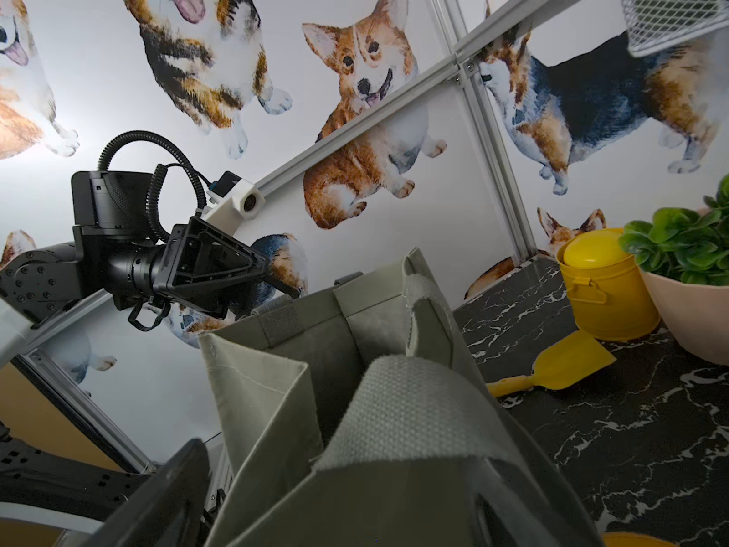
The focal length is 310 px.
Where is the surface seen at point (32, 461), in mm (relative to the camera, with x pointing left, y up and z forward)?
(411, -217, 336)

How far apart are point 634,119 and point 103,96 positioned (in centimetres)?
80.7

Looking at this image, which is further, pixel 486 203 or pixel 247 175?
pixel 486 203

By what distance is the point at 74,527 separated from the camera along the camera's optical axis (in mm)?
321

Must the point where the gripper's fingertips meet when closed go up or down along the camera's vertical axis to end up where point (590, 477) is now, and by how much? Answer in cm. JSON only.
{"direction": "down", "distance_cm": 14.2}

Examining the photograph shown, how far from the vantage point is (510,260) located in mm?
751

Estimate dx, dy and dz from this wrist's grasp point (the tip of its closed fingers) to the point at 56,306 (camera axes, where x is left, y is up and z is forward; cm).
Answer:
(28.2, 2.3, 16.6)

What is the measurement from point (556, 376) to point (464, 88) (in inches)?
19.84

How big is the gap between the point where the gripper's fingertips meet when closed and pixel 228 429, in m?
0.099

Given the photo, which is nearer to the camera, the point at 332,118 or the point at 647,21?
the point at 647,21

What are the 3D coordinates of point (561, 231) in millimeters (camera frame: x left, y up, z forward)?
(-379, 75, 636)

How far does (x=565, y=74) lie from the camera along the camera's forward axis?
0.467m

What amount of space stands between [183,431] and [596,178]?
961 millimetres

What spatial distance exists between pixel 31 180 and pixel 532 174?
3.087ft

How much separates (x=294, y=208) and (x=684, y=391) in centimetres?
60.1

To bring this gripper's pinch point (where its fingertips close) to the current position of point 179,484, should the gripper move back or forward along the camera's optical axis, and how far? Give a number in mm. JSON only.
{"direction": "back", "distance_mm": 25}

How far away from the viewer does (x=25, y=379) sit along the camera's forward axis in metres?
0.569

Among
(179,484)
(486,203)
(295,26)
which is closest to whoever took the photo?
(179,484)

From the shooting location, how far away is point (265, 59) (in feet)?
1.779

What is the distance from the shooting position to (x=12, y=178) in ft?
1.634

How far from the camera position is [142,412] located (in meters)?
0.671

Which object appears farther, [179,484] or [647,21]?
[647,21]

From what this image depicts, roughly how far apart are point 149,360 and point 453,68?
33.48 inches

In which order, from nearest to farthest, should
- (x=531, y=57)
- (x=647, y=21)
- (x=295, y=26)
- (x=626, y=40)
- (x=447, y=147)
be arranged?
1. (x=647, y=21)
2. (x=626, y=40)
3. (x=531, y=57)
4. (x=295, y=26)
5. (x=447, y=147)

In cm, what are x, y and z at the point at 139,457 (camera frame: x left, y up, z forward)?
(54.7, -41.8, 68.6)

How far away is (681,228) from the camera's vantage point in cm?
33.1

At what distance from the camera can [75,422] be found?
611 mm
